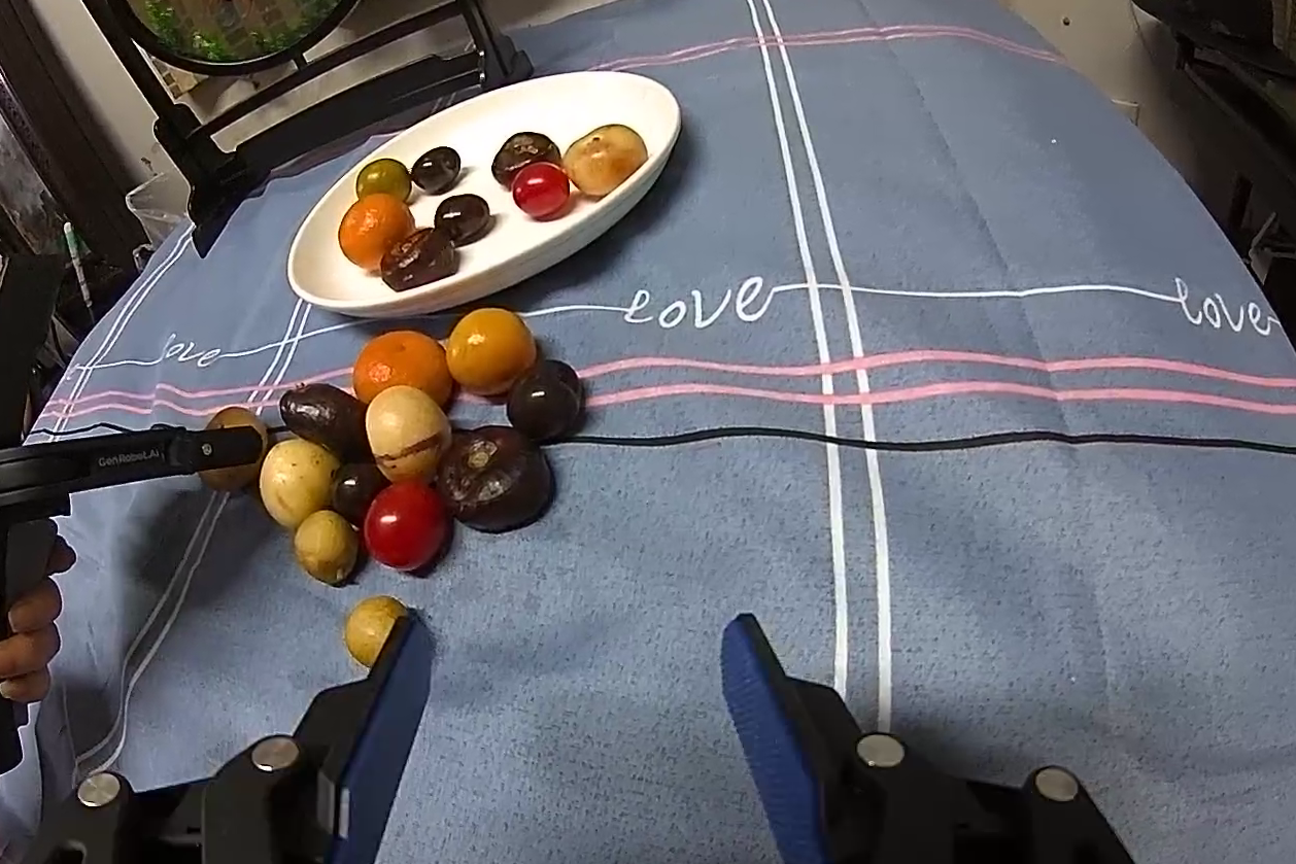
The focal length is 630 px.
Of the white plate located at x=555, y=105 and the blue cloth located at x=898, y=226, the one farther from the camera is the white plate.
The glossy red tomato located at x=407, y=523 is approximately 3.1 centimetres in width.
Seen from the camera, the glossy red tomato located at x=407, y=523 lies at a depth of 22.0 centimetres.
